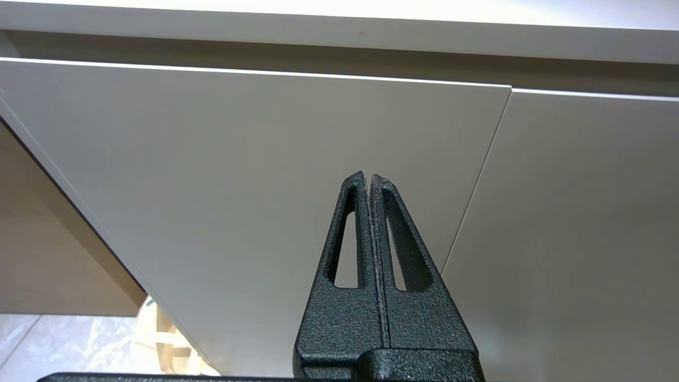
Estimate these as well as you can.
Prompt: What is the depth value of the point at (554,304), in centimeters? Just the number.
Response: 52.7

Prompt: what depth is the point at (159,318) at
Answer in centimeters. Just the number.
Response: 77.0

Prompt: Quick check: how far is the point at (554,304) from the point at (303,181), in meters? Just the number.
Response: 0.438

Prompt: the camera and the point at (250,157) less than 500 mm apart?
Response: Yes.

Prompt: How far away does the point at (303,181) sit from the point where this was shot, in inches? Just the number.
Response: 14.9

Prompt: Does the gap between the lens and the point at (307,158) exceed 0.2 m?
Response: Yes.

